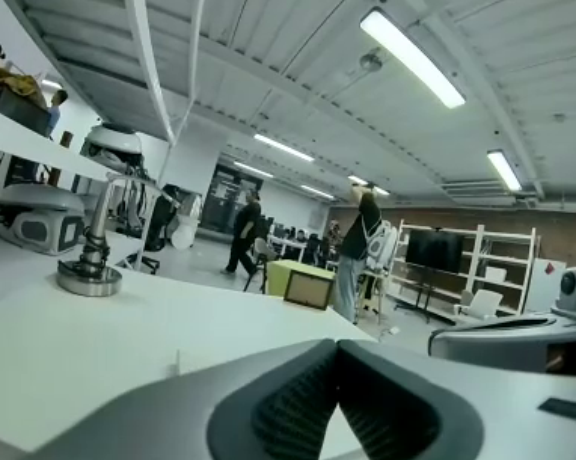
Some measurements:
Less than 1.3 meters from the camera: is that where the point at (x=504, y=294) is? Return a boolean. False
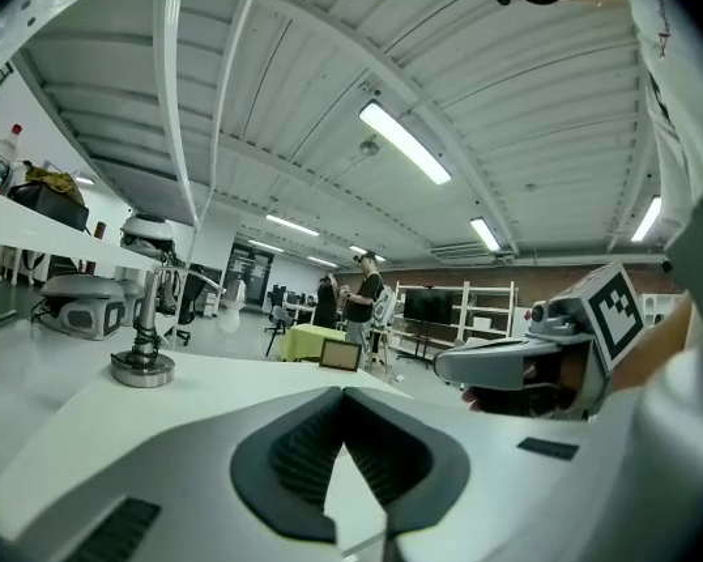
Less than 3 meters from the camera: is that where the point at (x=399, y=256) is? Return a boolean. False
